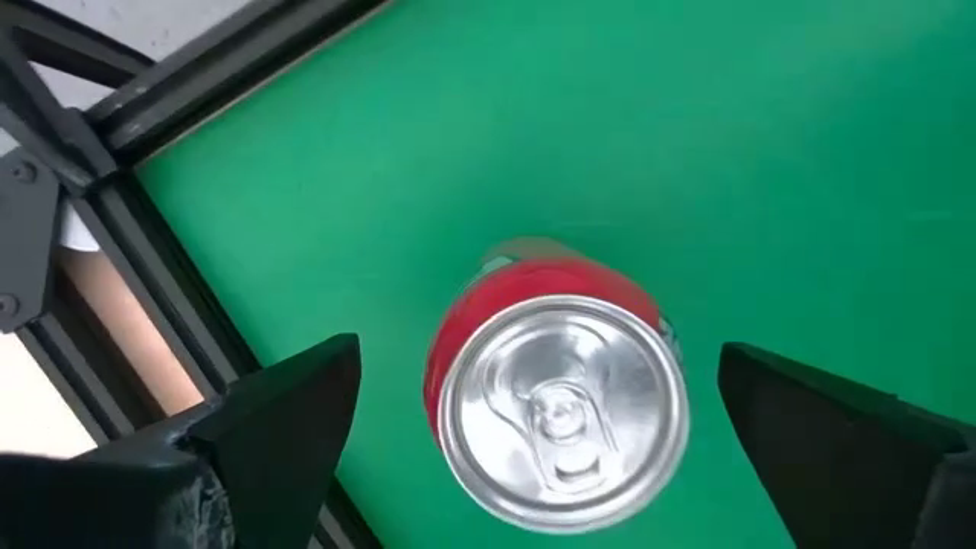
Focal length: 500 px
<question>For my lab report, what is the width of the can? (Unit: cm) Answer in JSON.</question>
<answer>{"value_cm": 6.2}</answer>
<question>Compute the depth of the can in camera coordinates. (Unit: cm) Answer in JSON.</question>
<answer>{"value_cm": 11.0}</answer>
